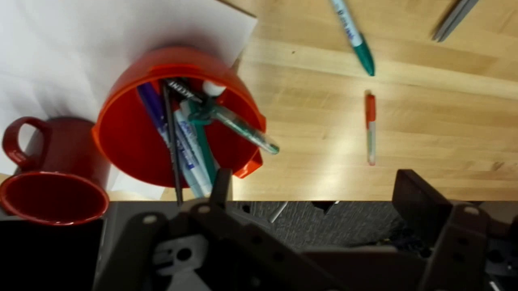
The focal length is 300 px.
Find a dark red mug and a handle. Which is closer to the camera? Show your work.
Dark red mug: pixel (53, 193), depth: about 32.8 cm
Handle: pixel (26, 163), depth: about 26.7 cm
Depths: 26.7 < 32.8
Answer: handle
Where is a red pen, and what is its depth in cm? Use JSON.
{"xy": [369, 99], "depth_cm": 36.4}
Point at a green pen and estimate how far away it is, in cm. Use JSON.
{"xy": [358, 43], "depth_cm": 29.9}
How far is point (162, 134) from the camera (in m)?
0.296
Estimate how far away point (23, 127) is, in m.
0.313
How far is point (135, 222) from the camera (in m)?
0.103
